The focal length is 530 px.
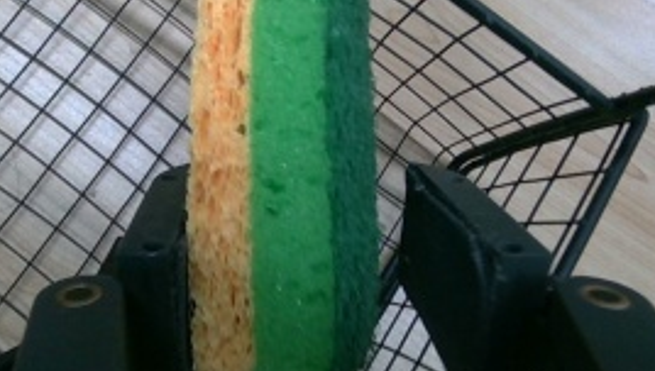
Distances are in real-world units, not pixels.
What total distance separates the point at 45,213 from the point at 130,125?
3.8cm

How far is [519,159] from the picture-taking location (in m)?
0.198

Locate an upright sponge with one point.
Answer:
(289, 154)

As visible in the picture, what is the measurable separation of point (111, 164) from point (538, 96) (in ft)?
0.504

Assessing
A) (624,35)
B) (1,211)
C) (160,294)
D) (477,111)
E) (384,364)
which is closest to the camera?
(160,294)

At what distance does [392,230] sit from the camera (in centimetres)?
18.0

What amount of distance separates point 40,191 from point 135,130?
0.115 ft

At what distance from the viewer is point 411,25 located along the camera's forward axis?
0.194 meters

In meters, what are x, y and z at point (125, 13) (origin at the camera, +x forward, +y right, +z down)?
(0.170, -0.068, -0.058)

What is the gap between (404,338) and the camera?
0.175 meters

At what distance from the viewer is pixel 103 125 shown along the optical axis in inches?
6.41

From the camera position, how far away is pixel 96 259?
6.16 inches

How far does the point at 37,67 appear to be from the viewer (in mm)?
160

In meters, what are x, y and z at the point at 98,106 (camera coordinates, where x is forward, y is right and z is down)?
(0.163, -0.074, -0.026)

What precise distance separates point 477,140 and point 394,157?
32mm

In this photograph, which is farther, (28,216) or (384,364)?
(384,364)

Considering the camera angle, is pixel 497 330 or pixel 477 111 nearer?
pixel 497 330

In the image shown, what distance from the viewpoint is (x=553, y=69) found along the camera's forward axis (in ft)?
0.382
